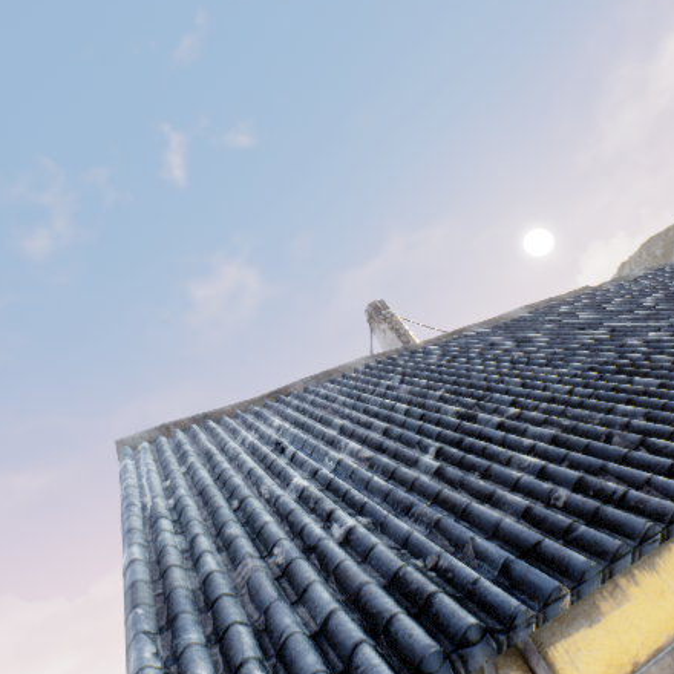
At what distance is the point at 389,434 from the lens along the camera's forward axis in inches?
162

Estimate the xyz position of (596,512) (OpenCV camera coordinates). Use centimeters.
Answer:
(120, 80, 244)

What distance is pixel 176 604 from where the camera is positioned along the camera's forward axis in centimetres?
244

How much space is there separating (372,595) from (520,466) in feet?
4.39

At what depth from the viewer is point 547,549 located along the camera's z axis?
88.7 inches

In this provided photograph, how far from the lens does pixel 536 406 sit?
12.8 ft

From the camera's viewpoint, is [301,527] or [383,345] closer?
[301,527]

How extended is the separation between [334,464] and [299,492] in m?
0.43

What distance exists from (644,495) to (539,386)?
1.92 m

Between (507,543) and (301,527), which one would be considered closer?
(507,543)

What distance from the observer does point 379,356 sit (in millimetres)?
6972

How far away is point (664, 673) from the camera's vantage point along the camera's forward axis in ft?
8.26

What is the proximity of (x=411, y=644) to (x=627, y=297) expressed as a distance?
6.81 m

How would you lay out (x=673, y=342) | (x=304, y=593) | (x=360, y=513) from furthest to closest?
(x=673, y=342) → (x=360, y=513) → (x=304, y=593)

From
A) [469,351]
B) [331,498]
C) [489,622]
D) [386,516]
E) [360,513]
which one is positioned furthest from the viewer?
[469,351]

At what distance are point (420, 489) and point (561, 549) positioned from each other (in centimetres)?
98

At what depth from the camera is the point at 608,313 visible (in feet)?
21.4

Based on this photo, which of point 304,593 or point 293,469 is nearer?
point 304,593

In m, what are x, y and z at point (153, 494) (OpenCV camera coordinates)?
(-1.44, 1.21, 3.91)

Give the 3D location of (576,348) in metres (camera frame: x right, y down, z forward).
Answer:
(2.48, 0.10, 5.26)

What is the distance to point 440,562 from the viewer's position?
2338 millimetres

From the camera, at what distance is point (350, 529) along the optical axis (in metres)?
2.77

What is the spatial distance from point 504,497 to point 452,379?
8.01 ft
